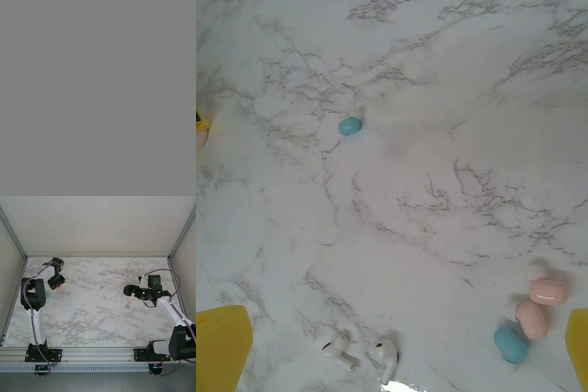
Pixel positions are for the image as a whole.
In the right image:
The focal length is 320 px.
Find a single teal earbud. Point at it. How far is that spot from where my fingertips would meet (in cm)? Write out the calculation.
Where the fingertips would meet: at (411, 317), depth ≈ 9.4 cm
Single teal earbud: at (350, 126), depth ≈ 29.3 cm
Forward = object depth - fingertip depth = 29.3 - 9.4 = 19.9 cm
Right of the fingertips ≈ -5.4 cm
Down from the fingertips ≈ -10.0 cm
Straight-line distance = √(forward² + right² + down²) = √(19.9² + (-5.4)² + (-10.0)²) = 22.9 cm
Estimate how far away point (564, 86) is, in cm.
20.9
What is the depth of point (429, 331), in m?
0.233
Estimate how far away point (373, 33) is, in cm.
31.2
